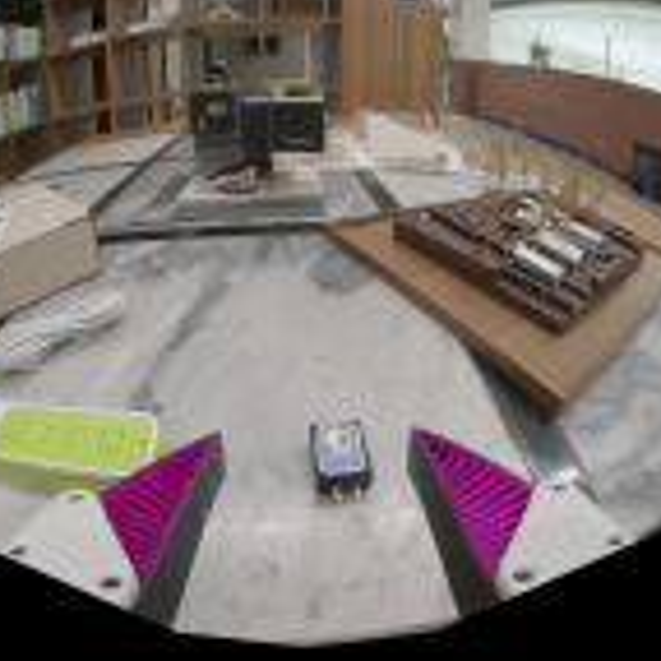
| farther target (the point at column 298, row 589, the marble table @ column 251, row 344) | The marble table @ column 251, row 344 |
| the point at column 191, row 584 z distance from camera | 20 cm |
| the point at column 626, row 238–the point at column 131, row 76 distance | 341 cm |
